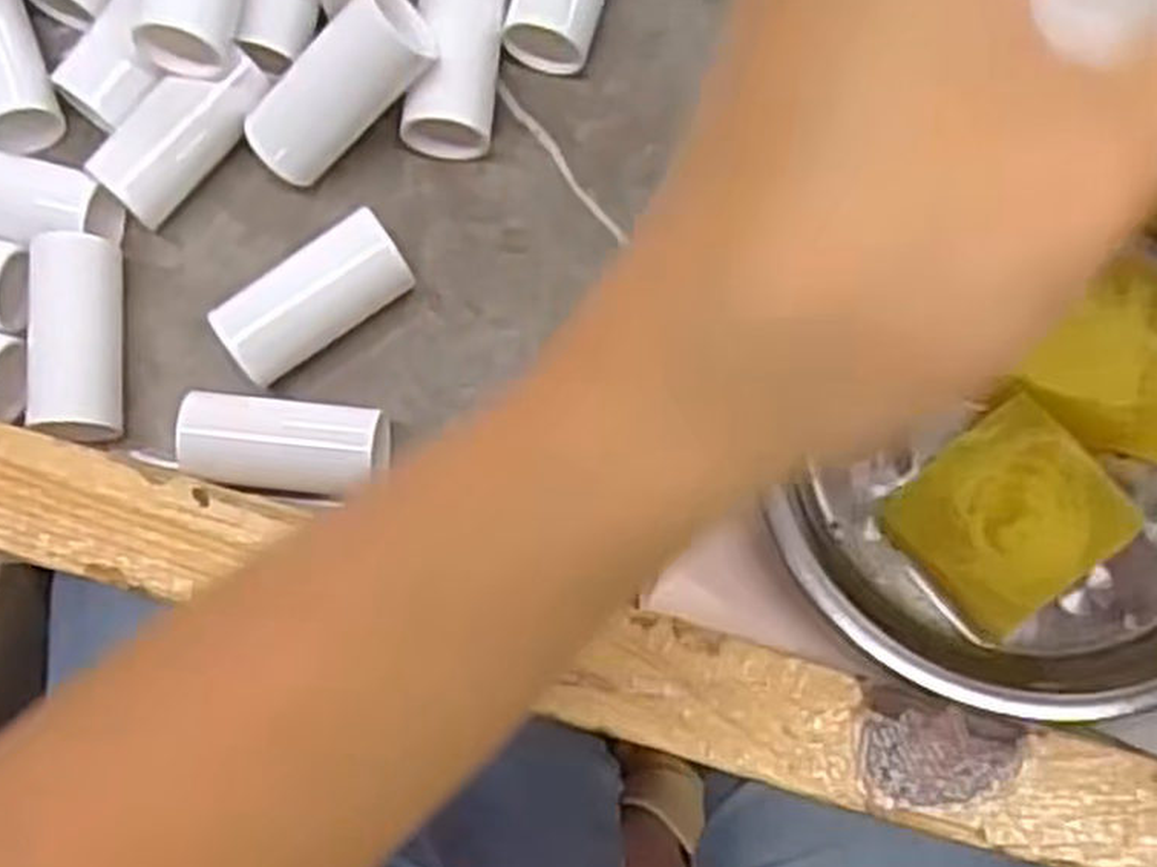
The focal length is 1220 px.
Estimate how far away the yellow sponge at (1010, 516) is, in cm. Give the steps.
Opposite edges: (943, 600), (1099, 459)
Real span: about 4.7 cm
Span in pixels = sqrt((1099 - 943)^2 + (600 - 459)^2) = 210 px
Distance from the camera = focal length * real span / span in pixels = 1220 * 4.7 / 210 = 27.3 cm
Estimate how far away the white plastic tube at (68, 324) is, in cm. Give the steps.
Opposite edges: (74, 232), (74, 439)
Real span: about 5.0 cm
Span in pixels = 439 - 232 = 207 px
Distance from the camera = focal length * real span / span in pixels = 1220 * 5.0 / 207 = 29.5 cm
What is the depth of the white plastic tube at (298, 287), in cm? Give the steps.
Opposite edges: (229, 356), (395, 243)
Real span: about 4.8 cm
Span in pixels = sqrt((395 - 229)^2 + (356 - 243)^2) = 201 px
Distance from the camera = focal length * real span / span in pixels = 1220 * 4.8 / 201 = 29.1 cm
